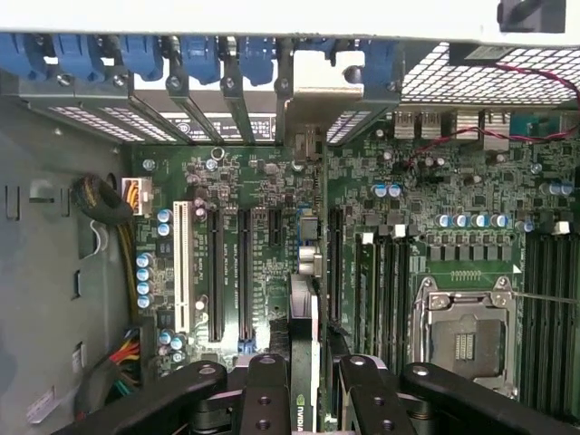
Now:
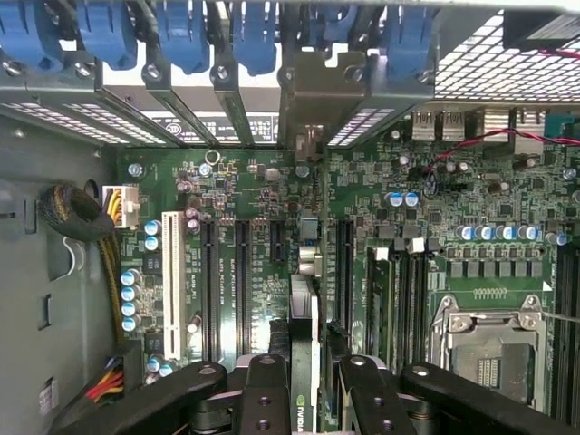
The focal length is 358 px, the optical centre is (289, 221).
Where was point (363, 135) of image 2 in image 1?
[349, 133]
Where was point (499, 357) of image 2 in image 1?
[474, 332]
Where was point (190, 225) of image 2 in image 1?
[198, 213]
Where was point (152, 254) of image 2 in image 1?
[164, 239]
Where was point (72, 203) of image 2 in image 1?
[100, 191]
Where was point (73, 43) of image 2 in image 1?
[112, 59]
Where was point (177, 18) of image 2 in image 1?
[196, 42]
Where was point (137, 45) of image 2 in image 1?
[163, 61]
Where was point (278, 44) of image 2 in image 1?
[275, 60]
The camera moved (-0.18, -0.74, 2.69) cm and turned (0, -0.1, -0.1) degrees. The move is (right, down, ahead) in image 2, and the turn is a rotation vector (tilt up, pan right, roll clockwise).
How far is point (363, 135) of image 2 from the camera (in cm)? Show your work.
Same point in image 1: (349, 133)
Lens distortion: small
Without the rotation = (349, 133) rotated by (0, 0.1, 0.1) degrees = (350, 133)
Disparity in x = 350 - 363 = -13 px
Pixels from centre = 350 - 289 = 61 px
Depth = (focal length * move right - pixels from centre * move ahead) / disparity = (358 * (-0.18) - 61 * 2.69) / (-13) = (-64.44 - 164.09) / (-13) = -228.53 / (-13) = 17.6 cm
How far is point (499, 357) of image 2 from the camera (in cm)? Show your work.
Same point in image 1: (474, 332)
Lens distortion: small
Without the rotation = (474, 332) rotated by (0, 0.1, 0.1) degrees = (475, 332)
Disparity in y = 332 - 357 = -25 px
Pixels from centre = 332 - 221 = 111 px
Depth = (focal length * move down - pixels from centre * move ahead) / disparity = (358 * (-0.74) - 111 * 2.69) / (-25) = (-264.92 - 298.59) / (-25) = -563.51 / (-25) = 22.5 cm
